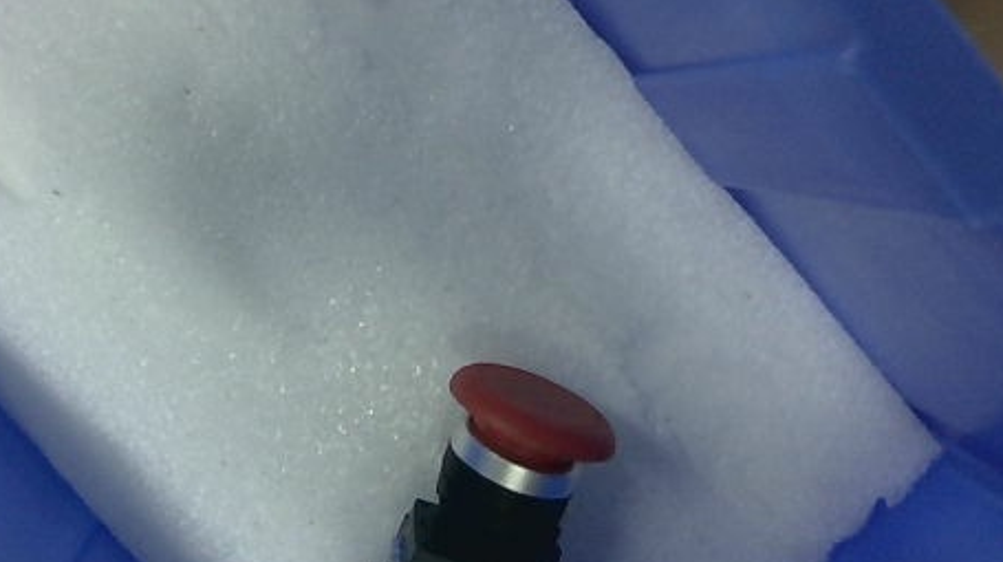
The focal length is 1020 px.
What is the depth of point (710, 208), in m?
0.241
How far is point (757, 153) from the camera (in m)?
0.196
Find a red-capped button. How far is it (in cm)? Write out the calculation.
Location: (527, 415)
Edge pixels: (451, 381), (604, 458)
Size in the image = sqrt((604 - 451)^2 + (458 - 381)^2) = 171 px
True size ≈ 3.7 cm
Depth = focal length * true size / size in the image = 1020 * 3.7 / 171 = 22.1 cm
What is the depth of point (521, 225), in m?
0.242
